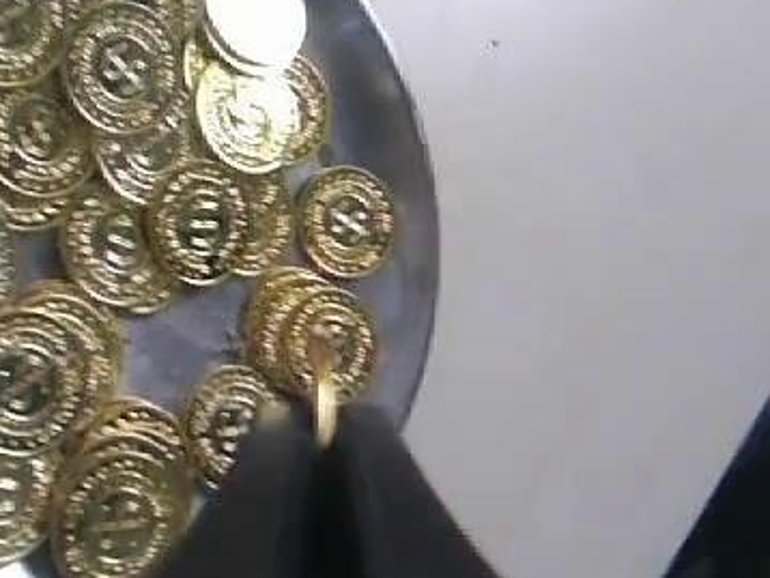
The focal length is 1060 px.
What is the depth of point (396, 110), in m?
0.331
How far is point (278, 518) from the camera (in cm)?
9.0
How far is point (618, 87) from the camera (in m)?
0.423
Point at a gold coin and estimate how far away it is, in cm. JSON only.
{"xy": [347, 203], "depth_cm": 32.3}
